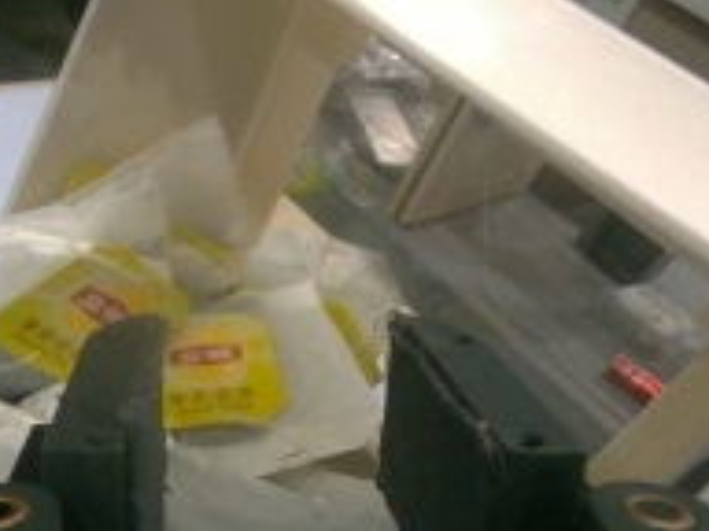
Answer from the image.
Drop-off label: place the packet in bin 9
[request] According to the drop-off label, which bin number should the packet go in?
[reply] The packet should go in bin 9.
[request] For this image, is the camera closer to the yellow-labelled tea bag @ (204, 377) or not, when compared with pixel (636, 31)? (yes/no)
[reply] yes
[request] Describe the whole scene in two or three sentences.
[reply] Two dark gripper jaws reach towards a pile of pale packets with yellow labels beside a light-coloured frame or set of panels. Through the opening in the frame, a grey surface is visible with a small red object, a dark block-like item and some clear plastic on it.
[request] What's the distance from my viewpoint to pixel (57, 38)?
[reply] approximately 15.3 centimeters
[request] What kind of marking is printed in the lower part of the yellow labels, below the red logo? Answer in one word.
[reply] Text
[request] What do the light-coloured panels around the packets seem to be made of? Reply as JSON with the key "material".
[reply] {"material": "wood"}
